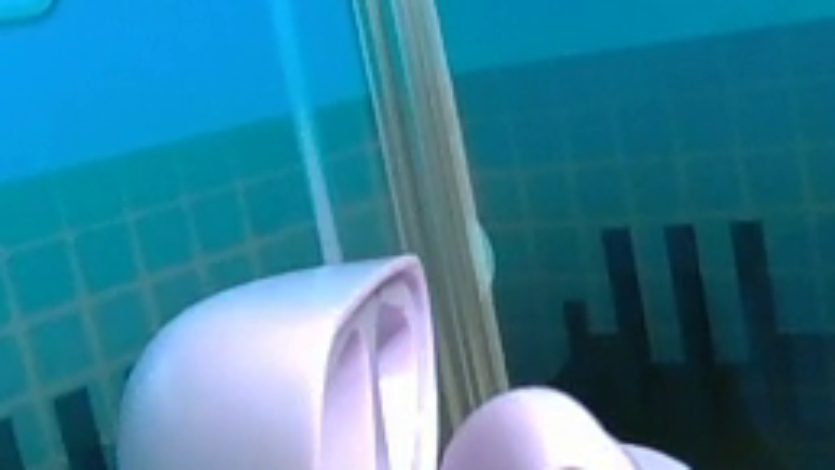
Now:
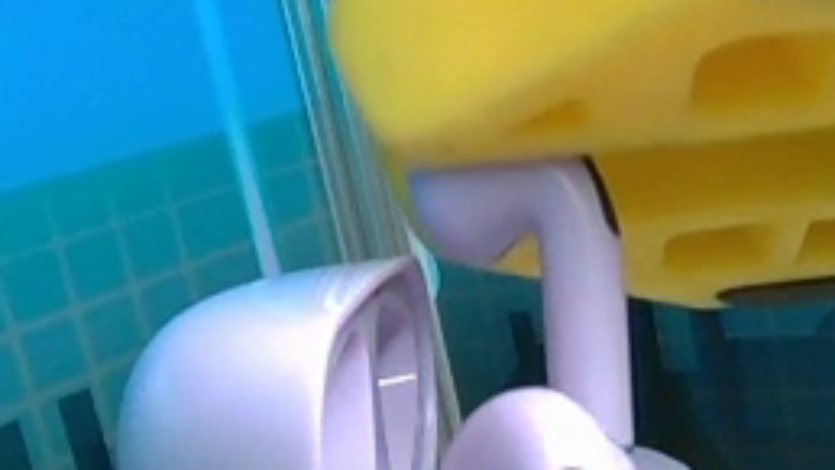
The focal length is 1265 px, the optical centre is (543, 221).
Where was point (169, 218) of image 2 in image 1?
[236, 197]
